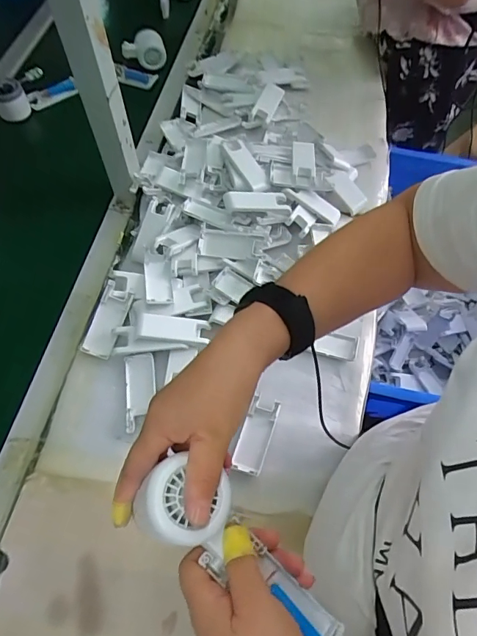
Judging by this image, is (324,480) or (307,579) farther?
(324,480)

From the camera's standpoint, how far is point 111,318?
0.603 m

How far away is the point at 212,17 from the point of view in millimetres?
919

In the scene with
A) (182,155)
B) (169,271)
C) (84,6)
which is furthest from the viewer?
(182,155)

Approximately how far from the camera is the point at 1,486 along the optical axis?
1.728ft

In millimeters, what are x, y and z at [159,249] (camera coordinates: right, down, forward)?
(-115, -99, 647)

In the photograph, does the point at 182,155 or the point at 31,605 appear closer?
the point at 31,605

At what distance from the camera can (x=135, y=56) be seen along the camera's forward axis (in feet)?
2.718

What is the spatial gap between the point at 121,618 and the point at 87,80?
24.96 inches

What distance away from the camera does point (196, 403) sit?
0.965ft

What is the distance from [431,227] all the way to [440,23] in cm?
70.9

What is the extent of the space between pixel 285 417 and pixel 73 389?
28.1 cm

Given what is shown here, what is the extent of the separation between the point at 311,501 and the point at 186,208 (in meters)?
0.455

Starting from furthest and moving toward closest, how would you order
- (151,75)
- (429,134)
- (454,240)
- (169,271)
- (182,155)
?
(429,134)
(151,75)
(182,155)
(169,271)
(454,240)

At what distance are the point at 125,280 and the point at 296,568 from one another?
444 millimetres

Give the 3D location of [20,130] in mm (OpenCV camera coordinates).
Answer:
(-410, -353, 851)

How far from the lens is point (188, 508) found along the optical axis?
0.899ft

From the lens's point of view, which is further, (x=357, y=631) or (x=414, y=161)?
(x=414, y=161)

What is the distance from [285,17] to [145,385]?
0.993m

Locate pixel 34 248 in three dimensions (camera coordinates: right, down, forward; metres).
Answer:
(-0.452, -0.154, 0.996)

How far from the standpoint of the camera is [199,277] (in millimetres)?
650

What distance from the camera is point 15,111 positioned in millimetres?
772

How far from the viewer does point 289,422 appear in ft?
1.875
